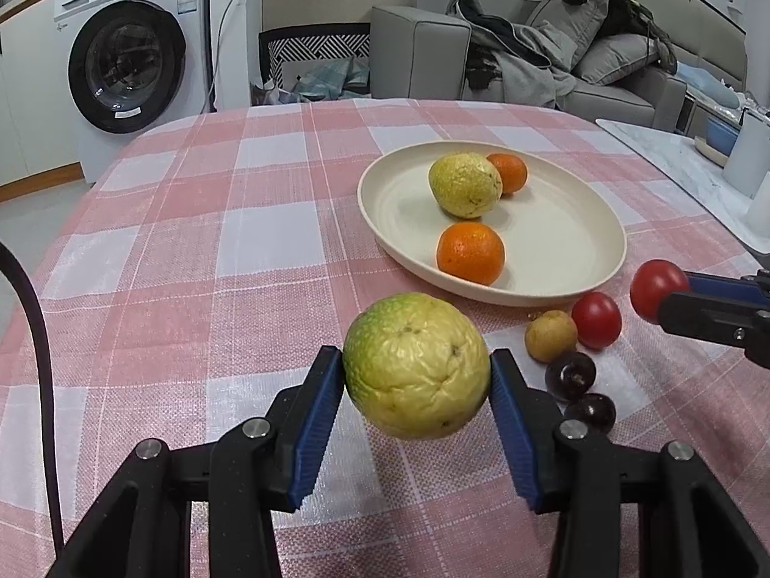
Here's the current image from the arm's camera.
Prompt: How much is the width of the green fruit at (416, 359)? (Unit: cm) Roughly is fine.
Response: about 4 centimetres

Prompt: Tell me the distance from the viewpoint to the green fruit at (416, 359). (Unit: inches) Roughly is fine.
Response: about 4 inches

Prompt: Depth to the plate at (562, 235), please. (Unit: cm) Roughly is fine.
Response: about 28 centimetres

